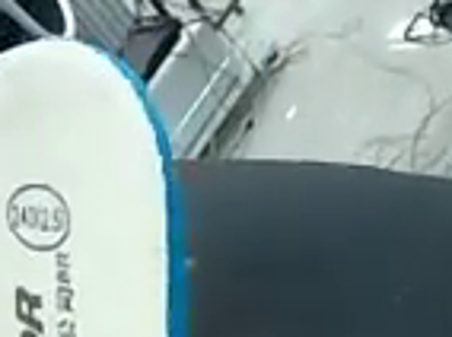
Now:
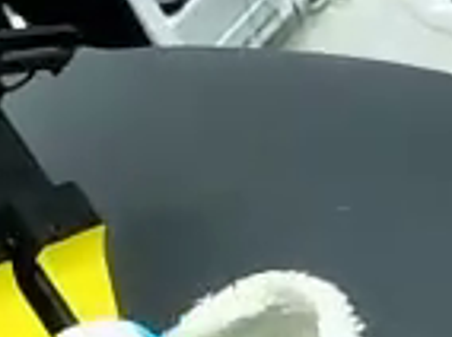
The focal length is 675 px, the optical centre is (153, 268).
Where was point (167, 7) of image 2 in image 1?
hidden
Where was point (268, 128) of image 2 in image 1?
[227, 231]
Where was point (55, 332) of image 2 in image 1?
moved
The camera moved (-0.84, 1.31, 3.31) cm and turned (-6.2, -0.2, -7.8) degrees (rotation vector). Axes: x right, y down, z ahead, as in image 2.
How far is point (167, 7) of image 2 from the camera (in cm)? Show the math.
Match in image 1: hidden, so can't triangulate
Depth ≈ 161.1 cm
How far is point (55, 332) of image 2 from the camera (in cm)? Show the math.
Match in image 1: it moved, so can't triangulate
Depth ≈ 14.5 cm
